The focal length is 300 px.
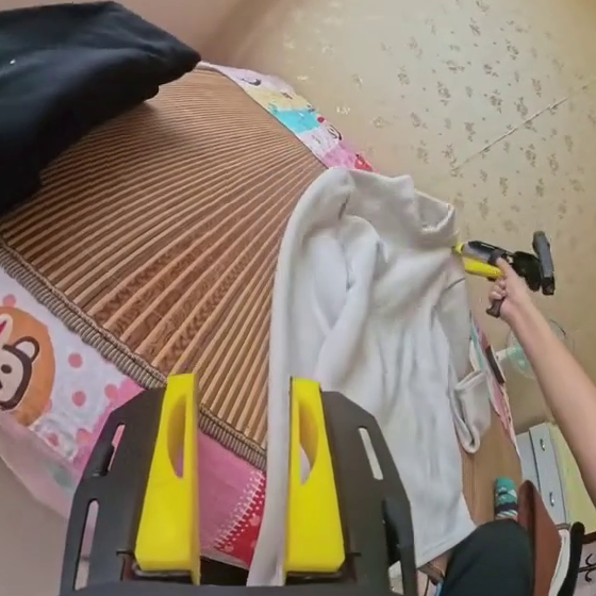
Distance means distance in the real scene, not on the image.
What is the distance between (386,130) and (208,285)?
168.2 cm

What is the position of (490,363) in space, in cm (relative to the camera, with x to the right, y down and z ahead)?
(124.3, 33.4, 171.5)

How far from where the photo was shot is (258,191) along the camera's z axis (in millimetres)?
473

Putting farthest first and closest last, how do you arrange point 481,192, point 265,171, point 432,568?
1. point 481,192
2. point 265,171
3. point 432,568

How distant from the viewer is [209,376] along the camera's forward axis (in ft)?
0.708

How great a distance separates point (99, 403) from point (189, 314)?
0.107m

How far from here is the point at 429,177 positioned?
1618 millimetres

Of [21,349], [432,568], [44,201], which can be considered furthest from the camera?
[432,568]

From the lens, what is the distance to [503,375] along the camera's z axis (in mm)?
1830

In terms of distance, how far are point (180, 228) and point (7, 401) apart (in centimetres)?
22.0

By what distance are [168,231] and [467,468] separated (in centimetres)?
76.8

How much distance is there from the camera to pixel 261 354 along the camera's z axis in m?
0.273

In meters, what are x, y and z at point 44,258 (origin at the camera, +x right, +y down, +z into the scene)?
(-0.173, -0.041, 0.165)

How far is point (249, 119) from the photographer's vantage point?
685 millimetres

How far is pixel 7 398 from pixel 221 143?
19.40 inches

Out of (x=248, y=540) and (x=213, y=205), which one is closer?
(x=248, y=540)

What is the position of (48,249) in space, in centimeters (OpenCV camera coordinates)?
(-17.4, -4.8, 17.1)

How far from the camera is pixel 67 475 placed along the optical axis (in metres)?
0.128

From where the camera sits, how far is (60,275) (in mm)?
169

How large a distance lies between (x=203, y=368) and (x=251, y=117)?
0.714m

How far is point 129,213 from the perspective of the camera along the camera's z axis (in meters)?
0.249

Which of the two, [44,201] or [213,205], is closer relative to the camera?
[44,201]

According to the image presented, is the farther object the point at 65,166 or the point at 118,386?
the point at 65,166
